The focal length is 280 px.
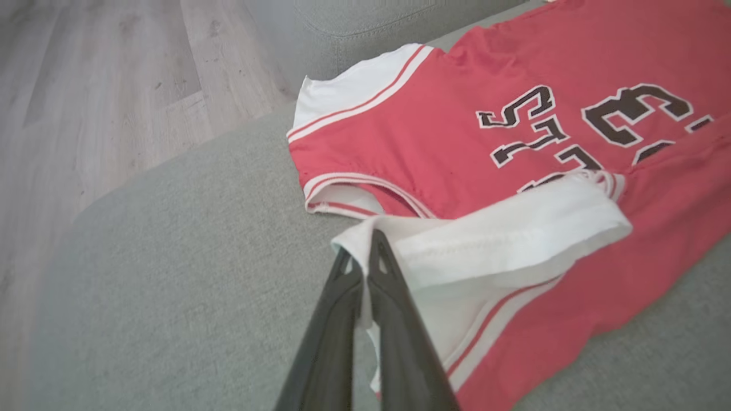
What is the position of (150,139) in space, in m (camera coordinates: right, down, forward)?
(-0.669, -0.243, 0.847)

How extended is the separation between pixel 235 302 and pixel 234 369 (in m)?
0.040

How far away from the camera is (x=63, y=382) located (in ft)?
0.607

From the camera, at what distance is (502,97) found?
0.219 meters

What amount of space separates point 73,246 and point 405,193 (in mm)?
310

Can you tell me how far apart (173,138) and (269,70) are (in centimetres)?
37.5

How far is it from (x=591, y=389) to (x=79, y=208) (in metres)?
1.124

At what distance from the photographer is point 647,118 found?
0.616 ft

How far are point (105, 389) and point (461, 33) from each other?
1.467 ft

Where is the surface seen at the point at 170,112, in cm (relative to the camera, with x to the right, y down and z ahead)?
(-64.0, -34.7, 89.5)

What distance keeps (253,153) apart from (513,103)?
22.3 cm

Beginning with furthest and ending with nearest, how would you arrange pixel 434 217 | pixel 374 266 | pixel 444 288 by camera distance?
pixel 434 217 > pixel 444 288 > pixel 374 266

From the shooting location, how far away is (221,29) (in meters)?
1.089

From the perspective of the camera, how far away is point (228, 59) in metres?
0.983

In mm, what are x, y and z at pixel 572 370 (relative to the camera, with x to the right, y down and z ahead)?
(107, 79, 139)

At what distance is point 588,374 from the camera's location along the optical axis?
136mm

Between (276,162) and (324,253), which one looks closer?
(324,253)

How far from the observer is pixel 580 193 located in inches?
4.52

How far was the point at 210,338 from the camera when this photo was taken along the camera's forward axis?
0.175m

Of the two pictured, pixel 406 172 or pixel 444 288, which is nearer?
pixel 444 288

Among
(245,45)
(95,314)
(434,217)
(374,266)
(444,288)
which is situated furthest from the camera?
(245,45)

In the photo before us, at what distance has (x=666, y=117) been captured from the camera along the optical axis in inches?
7.30

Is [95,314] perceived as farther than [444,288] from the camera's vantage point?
Yes
